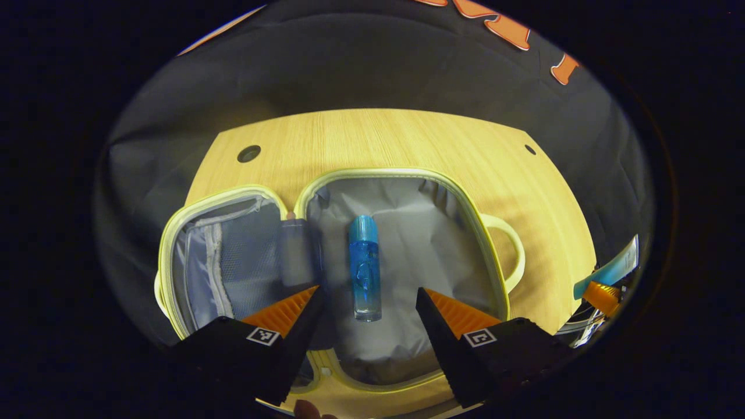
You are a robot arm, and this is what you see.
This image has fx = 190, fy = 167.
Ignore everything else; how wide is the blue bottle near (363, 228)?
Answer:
about 3.6 centimeters
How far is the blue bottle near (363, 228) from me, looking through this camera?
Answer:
about 24.3 centimeters
